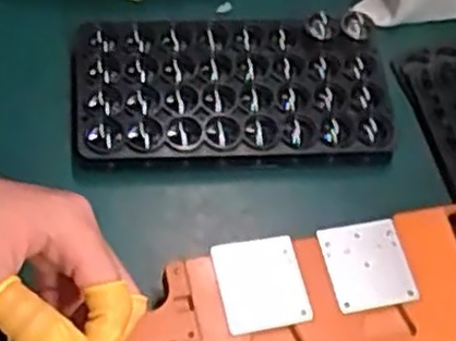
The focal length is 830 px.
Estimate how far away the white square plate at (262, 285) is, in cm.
44.0
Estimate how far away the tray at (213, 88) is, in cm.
52.5
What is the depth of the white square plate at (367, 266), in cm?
44.8
